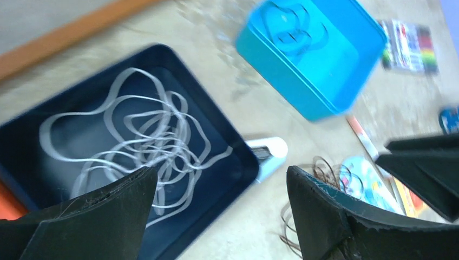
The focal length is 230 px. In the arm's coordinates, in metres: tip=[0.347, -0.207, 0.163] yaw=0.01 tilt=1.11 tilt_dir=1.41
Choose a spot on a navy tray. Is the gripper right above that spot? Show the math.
Navy tray: pixel (39, 177)
Spot straight below the gripper: (188, 180)
Gap right in the image ~ -0.148 m
Gap up in the image ~ -0.001 m
Image right, in the arm's axes = (cos(yaw), sin(yaw)) = (cos(0.01), sin(0.01)) = (1.000, 0.010)
Image up, in the arm's axes = (-sin(yaw), cos(yaw)) = (-0.010, 1.000)
Move = gap right * image right + gap up * image up = -0.148 * (1.000, 0.010) + (-0.001) * (-0.010, 1.000) = (-0.148, -0.002) m
New position = tip + move = (0.347, -0.207) + (-0.148, -0.002) = (0.199, -0.209) m
Distance to move = sqrt((-0.148)**2 + (-0.002)**2) = 0.148 m
Lined up (within 0.02 m)? 0.148 >= 0.02, so no
